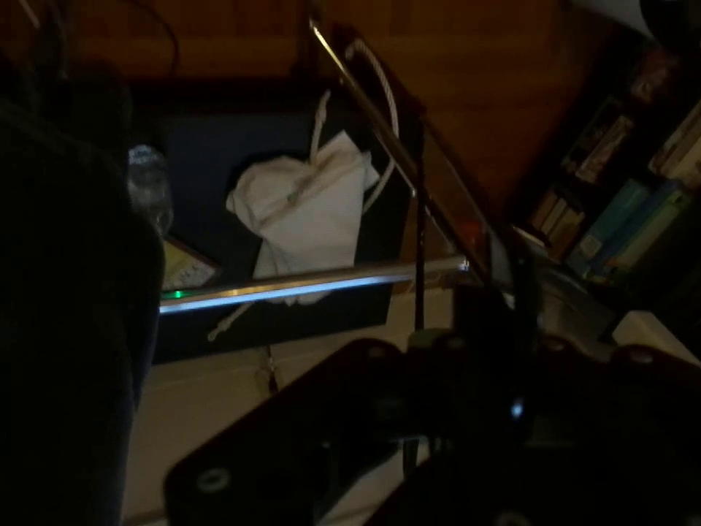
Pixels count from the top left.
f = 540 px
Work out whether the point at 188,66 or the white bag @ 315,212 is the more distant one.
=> The point at 188,66.
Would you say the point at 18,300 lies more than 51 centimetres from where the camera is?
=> No.
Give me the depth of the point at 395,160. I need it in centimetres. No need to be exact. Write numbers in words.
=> Seventy-eight centimetres.
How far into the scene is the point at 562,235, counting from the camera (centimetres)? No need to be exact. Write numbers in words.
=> One hundred sixty-seven centimetres.
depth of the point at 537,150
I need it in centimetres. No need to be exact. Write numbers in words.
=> One hundred seventy-four centimetres.
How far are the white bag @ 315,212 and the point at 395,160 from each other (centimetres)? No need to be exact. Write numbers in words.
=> Twenty-two centimetres.
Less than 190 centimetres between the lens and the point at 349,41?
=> Yes.
